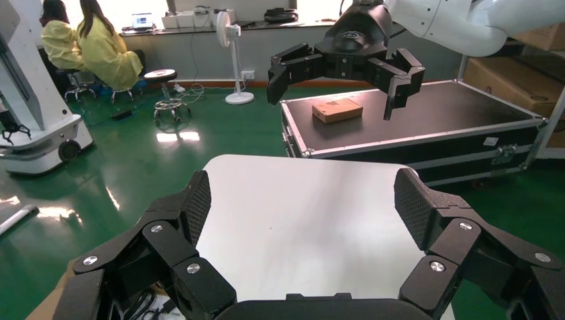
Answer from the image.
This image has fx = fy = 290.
(1) Which one is farther, camera-wise: the point at (79, 77) or the point at (94, 54)? Reply in plain English.
Solution: The point at (79, 77) lies farther out.
(2) Of the point at (342, 133) and the point at (14, 29), which lies nearer to the camera? Reply in plain English.
Solution: It looks like the point at (342, 133) is nearer.
(3) Estimate the distance between the camera and the point at (509, 159). Measure in feet. Reply in plain English.
Solution: Approximately 5.7 feet.
